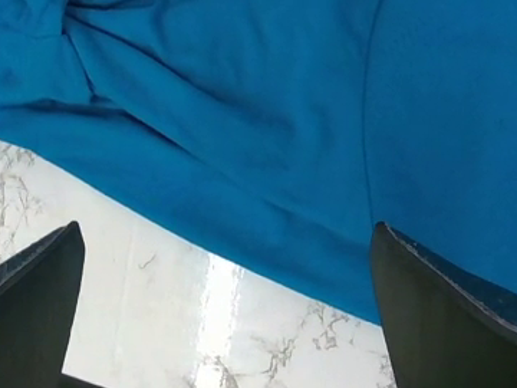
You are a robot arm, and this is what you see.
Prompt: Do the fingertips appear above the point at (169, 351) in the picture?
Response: yes

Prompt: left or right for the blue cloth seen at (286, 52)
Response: right

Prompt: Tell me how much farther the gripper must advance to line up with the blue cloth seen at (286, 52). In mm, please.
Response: 151 mm

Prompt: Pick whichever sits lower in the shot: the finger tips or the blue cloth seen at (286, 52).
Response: the finger tips

